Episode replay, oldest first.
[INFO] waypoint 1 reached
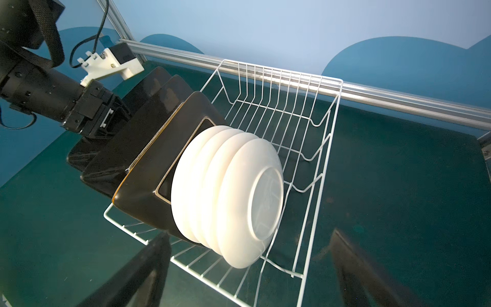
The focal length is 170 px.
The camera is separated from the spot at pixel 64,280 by 34.9cm.
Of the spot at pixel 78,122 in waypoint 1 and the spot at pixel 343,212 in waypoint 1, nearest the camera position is the spot at pixel 78,122 in waypoint 1.
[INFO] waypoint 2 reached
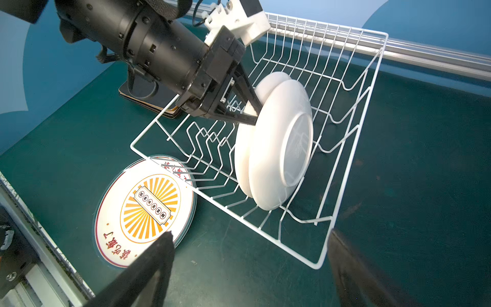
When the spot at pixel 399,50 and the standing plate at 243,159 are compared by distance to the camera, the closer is the standing plate at 243,159.
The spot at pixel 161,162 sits 38.9cm from the camera.
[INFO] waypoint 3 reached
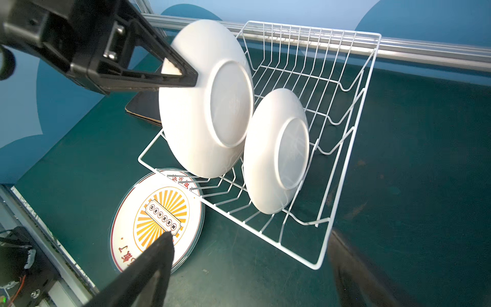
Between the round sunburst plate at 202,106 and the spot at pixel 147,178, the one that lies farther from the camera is the spot at pixel 147,178.
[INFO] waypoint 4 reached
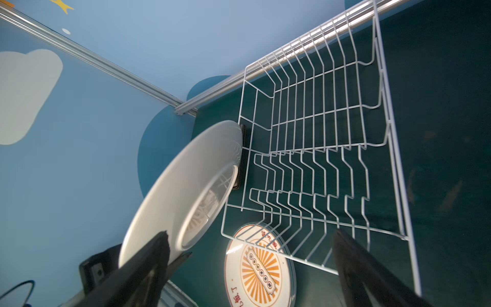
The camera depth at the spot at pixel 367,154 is 35.1cm.
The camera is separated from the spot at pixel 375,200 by 32.3cm.
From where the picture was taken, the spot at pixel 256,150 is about 55.1cm away.
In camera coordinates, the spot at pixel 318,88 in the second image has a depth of 46.0cm.
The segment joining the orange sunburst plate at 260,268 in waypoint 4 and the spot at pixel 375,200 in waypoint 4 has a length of 29.6cm.
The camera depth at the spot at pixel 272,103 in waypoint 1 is 54.1cm.
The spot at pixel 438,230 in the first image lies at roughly 33.0cm from the camera.
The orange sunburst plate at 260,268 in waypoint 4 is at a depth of 41.9cm.
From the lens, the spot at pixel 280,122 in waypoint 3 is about 24.5cm away.
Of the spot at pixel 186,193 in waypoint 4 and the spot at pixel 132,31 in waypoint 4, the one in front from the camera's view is the spot at pixel 186,193 in waypoint 4.
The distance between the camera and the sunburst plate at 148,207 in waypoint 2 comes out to 35.4cm.
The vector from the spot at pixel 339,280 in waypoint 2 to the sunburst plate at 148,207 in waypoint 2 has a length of 37.3cm.
